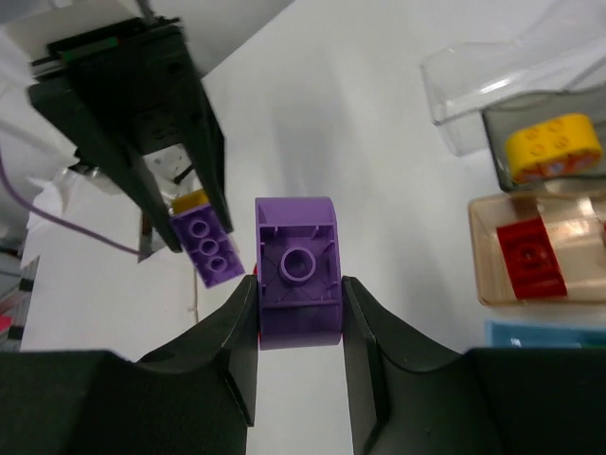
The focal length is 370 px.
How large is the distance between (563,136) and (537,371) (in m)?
0.31

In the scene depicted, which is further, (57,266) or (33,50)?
(57,266)

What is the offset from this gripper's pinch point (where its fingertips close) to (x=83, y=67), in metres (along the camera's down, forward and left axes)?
(-0.105, 0.037, 0.112)

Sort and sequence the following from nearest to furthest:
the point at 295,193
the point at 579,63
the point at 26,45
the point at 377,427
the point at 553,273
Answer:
1. the point at 377,427
2. the point at 26,45
3. the point at 553,273
4. the point at 579,63
5. the point at 295,193

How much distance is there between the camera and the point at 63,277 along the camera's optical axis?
0.76m

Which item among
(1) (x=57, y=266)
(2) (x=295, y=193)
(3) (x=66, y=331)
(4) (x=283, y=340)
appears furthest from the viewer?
(1) (x=57, y=266)

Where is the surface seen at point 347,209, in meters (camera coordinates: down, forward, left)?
(-0.026, 0.421, -0.042)

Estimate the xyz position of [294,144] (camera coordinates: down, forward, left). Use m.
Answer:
(-0.120, 0.510, 0.020)

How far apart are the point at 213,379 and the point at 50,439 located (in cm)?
3.8

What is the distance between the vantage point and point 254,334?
0.12 metres

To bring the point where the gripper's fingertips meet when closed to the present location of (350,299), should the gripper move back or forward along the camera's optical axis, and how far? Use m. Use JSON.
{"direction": "back", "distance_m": 0.029}

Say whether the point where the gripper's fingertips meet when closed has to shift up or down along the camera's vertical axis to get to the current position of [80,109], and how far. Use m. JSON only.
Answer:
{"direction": "up", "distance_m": 0.085}

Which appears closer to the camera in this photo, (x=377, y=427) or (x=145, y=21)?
(x=377, y=427)

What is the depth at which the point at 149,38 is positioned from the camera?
0.19 meters

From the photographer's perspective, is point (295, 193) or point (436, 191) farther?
point (295, 193)

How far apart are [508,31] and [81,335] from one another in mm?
760

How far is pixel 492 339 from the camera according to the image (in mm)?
233

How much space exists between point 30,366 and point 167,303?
54.2cm

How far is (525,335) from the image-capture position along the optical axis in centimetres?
23.3

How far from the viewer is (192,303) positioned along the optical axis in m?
0.51

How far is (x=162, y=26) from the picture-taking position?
193 millimetres

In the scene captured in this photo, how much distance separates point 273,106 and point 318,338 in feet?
1.61

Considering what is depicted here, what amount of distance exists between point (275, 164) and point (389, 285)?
248 millimetres

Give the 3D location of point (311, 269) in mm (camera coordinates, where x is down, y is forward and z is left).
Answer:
(14, 136, 0)

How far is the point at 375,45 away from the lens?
0.49m

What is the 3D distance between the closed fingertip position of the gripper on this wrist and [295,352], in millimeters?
267

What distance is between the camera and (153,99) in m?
0.23
